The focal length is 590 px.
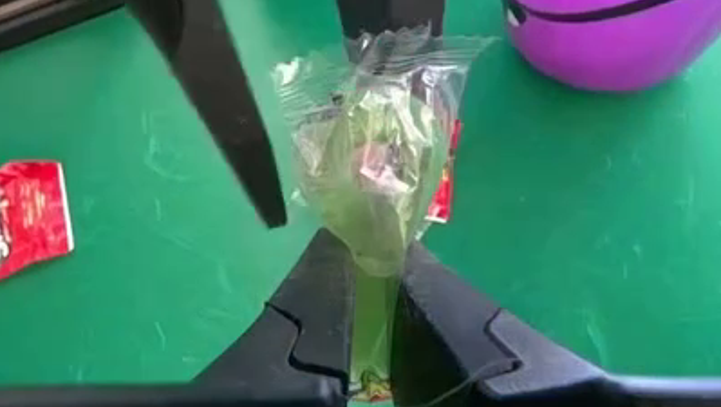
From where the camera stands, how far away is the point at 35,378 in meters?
0.336

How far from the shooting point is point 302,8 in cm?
41.5

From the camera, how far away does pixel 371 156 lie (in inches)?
3.87

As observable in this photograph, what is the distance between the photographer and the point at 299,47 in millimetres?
402

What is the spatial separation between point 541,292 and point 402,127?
239 mm

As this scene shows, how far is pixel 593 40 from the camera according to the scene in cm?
28.8

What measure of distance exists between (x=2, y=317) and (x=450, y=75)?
361 mm

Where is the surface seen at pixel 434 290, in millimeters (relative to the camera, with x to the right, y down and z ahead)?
(10, 12, 83)

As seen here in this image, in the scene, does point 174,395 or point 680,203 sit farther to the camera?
point 680,203

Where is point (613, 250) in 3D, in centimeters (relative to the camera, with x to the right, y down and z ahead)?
(13.1, 2.4, 31.7)

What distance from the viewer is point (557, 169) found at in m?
0.339

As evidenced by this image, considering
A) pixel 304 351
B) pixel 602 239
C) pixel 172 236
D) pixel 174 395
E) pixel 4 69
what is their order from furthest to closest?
pixel 4 69, pixel 172 236, pixel 602 239, pixel 304 351, pixel 174 395

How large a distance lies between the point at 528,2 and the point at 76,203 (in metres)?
0.302

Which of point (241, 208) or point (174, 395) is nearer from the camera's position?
point (174, 395)

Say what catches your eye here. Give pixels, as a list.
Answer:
- clear crinkly candy (371, 141)

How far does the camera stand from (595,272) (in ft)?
1.031

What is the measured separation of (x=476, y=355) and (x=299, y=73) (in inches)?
2.11

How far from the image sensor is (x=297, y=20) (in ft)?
1.351
